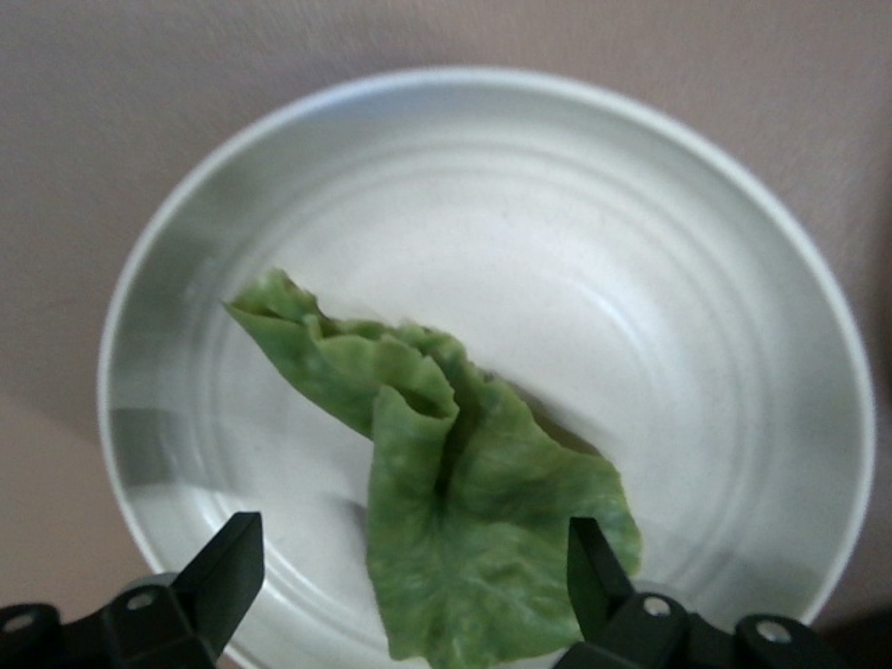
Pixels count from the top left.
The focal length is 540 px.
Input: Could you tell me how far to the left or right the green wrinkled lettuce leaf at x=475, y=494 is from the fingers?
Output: 1.7 cm right
